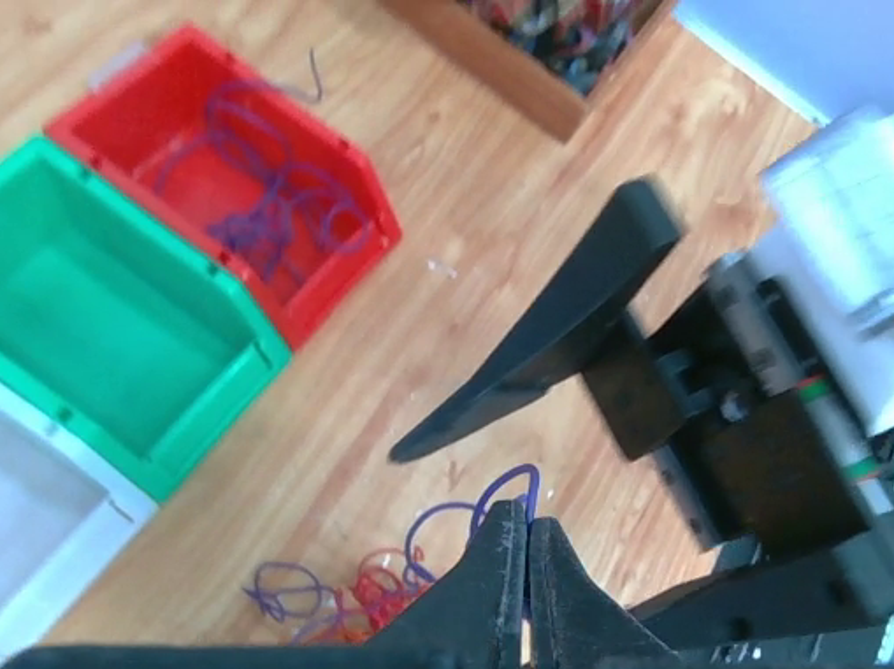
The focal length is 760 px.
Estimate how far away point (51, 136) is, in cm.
42.5
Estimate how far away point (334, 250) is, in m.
0.544
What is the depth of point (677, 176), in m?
0.671
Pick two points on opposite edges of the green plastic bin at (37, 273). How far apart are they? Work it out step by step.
True span ≈ 12.0 cm
Opposite edges: (16, 391), (147, 215)
Span in pixels = √((147 - 16)² + (391 - 215)²) = 219 px
